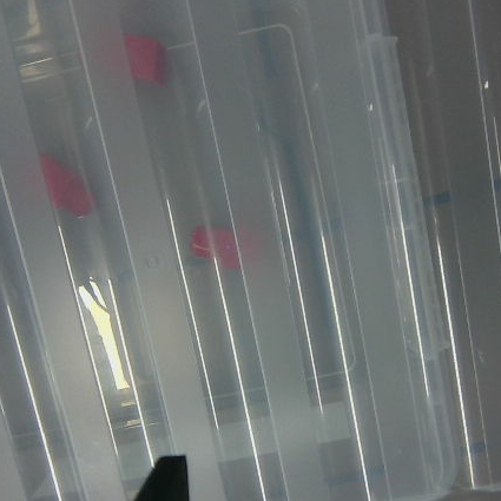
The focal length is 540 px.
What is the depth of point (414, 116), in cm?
31.5
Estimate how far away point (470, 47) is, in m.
0.307
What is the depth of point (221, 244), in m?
0.329
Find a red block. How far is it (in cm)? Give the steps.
Pixel: (147, 55)
Edge pixels: (145, 37), (145, 80)
Size in the image = 80 − 37 = 43 px
Physical size ≈ 2.4 cm
Distance = focal length × physical size ÷ size in the image = 540 × 2.4 ÷ 43 = 30.1 cm
